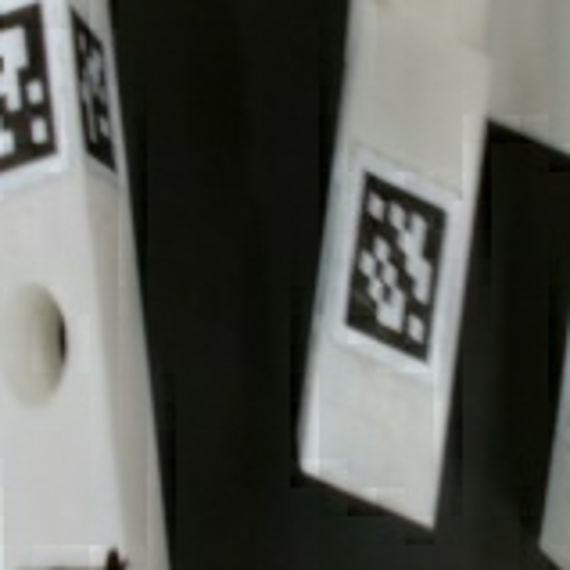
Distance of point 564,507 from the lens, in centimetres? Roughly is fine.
14 centimetres
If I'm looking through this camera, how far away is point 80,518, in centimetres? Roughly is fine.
13 centimetres
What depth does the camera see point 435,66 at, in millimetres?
126 millimetres
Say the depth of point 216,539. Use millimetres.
156 millimetres
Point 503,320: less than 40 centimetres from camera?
Yes
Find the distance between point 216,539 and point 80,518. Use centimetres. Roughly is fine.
4 centimetres
